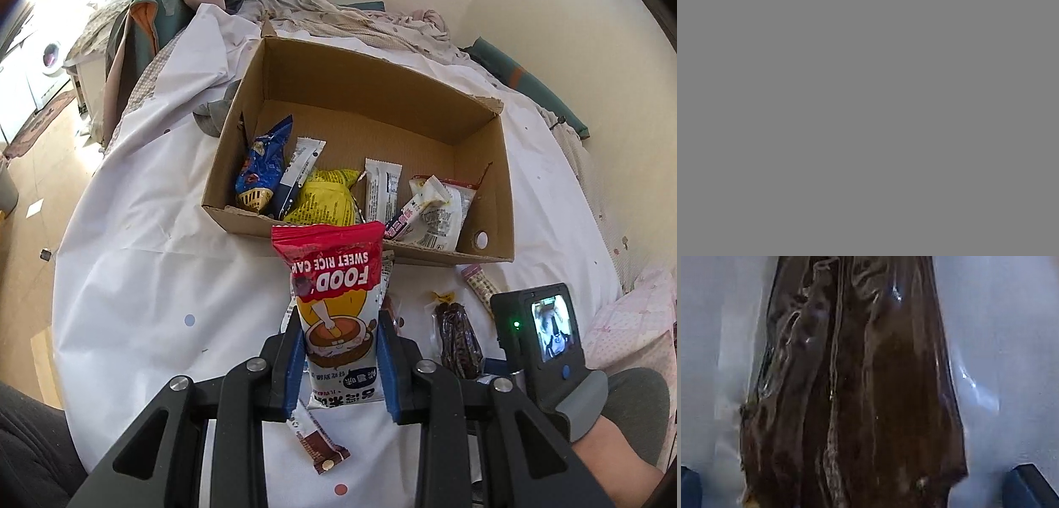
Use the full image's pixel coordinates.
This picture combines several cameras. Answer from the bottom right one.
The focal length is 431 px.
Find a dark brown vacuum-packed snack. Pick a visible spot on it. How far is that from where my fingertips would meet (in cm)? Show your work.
Where the fingertips would meet: at (856, 474), depth ≈ 12.9 cm
Dark brown vacuum-packed snack: at (852, 367), depth ≈ 9.1 cm
Forward = object depth - fingertip depth = 9.1 - 12.9 = -3.8 cm
Right of the fingertips ≈ -0.1 cm
Down from the fingertips ≈ -3.4 cm
Straight-line distance = sqrt(forward^2 + right^2 + down^2) = sqrt((-3.8)^2 + (-0.1)^2 + (-3.4)^2) = 5.1 cm
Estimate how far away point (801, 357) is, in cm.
9.5
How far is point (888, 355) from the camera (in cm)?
8.9
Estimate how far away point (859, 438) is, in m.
0.089
